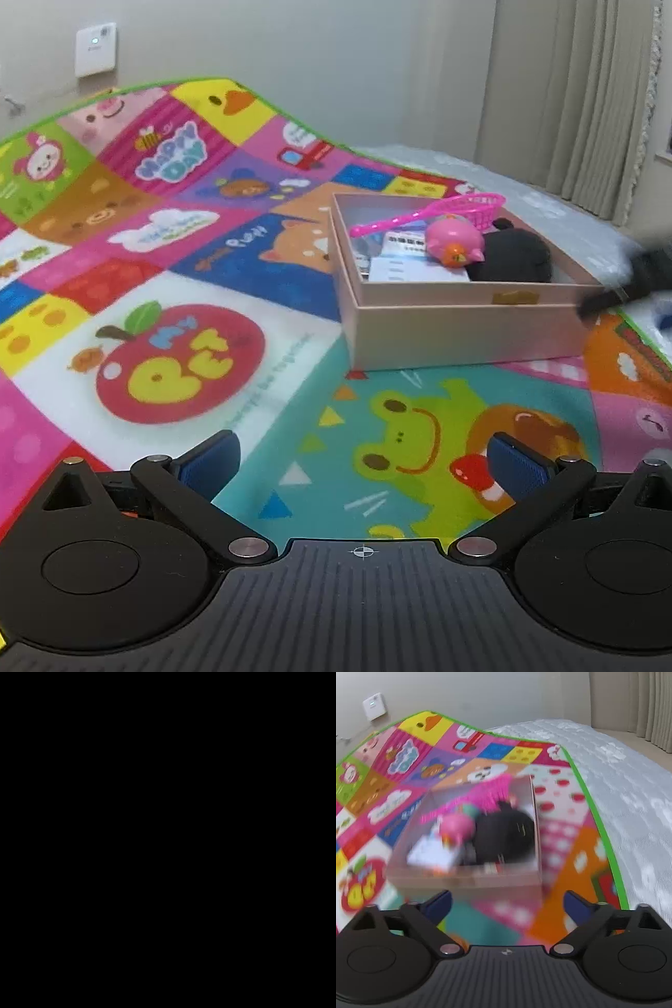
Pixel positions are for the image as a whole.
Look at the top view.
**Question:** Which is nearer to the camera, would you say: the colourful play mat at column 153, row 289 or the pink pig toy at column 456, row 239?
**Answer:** the pink pig toy

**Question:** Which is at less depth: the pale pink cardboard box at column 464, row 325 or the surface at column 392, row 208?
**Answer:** the pale pink cardboard box at column 464, row 325

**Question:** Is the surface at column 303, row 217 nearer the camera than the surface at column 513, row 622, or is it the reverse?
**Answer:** the surface at column 513, row 622

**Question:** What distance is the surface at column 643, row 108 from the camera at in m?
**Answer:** 0.956 meters

